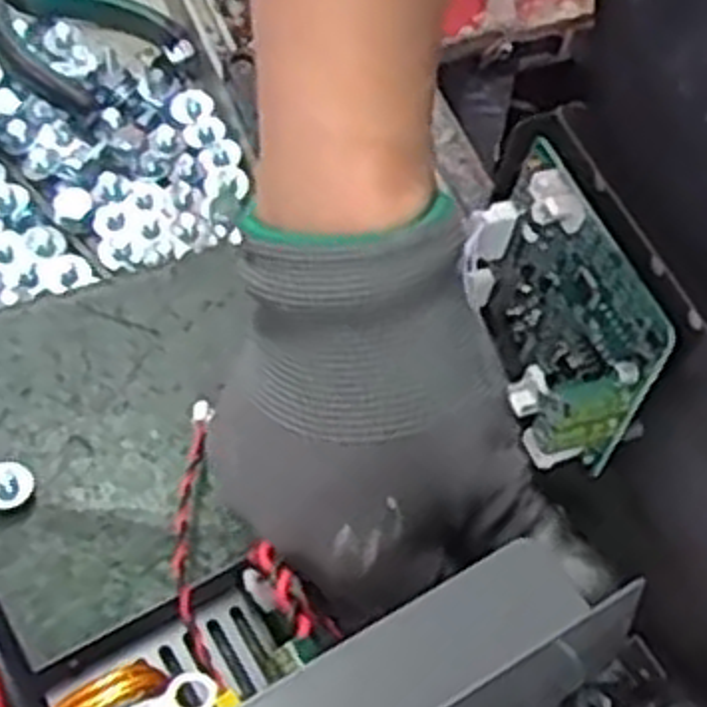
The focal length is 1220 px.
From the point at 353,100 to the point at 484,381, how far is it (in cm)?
8.0

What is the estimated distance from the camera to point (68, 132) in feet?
1.878

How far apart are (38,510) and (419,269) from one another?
16.8 centimetres

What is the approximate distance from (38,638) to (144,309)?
0.121 metres

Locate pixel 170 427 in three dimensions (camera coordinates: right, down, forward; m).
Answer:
(-0.062, 0.025, 0.415)

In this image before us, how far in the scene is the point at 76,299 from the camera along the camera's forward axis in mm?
438

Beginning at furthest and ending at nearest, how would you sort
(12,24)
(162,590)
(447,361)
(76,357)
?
(12,24)
(76,357)
(162,590)
(447,361)

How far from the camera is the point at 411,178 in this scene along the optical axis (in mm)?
302

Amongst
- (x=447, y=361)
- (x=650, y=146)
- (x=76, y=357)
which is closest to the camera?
(x=650, y=146)

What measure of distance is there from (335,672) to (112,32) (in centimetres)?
45.7

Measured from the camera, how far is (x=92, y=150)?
0.569 metres

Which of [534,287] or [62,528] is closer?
[534,287]

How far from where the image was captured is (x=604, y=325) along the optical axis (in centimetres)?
29.9

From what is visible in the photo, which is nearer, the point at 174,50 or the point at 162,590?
the point at 162,590

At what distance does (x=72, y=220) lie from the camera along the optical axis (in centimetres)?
55.1

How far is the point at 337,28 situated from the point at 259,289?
2.70 inches

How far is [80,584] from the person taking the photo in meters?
0.385

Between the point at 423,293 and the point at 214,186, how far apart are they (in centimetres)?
27.8

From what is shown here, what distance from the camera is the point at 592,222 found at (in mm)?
294

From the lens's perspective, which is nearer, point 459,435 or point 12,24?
point 459,435

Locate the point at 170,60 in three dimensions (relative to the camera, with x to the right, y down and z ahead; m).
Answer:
(-0.091, -0.145, 0.600)

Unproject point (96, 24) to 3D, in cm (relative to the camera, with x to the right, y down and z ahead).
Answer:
(-13.0, -16.6, 61.2)

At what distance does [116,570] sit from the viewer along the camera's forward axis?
0.388m
